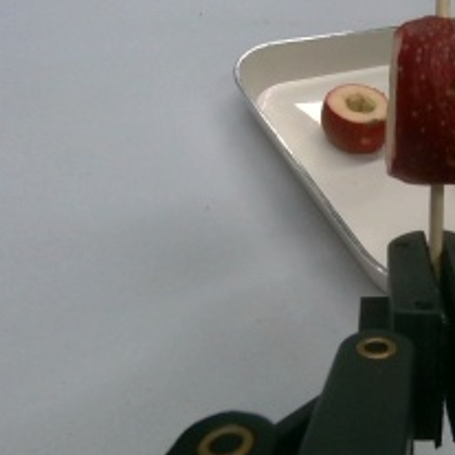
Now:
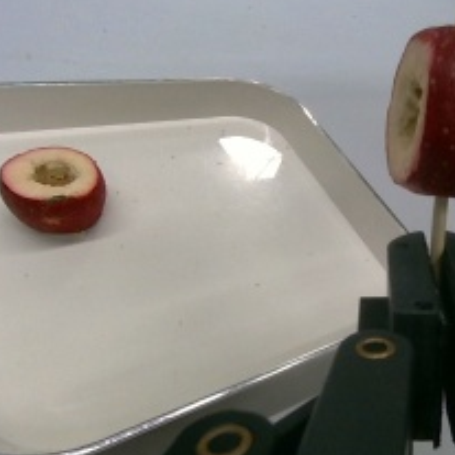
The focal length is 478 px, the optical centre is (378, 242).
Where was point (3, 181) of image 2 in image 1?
[329, 109]
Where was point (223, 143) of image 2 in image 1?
hidden
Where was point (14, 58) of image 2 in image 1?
[257, 22]
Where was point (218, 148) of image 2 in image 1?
hidden
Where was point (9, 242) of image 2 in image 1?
[331, 161]
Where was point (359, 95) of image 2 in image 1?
out of view
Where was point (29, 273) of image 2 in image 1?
[355, 182]
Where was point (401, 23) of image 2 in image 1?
out of view
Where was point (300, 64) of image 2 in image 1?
out of view
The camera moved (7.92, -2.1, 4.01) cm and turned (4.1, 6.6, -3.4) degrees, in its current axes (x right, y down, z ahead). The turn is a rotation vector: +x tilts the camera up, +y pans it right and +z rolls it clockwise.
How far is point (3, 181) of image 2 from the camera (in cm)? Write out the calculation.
In image 1: (329, 109)
Lens distortion: too large to triangulate
Estimated depth ≈ 14.6 cm
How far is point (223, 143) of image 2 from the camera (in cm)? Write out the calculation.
In image 1: hidden, so can't triangulate
Estimated depth ≈ 22.1 cm
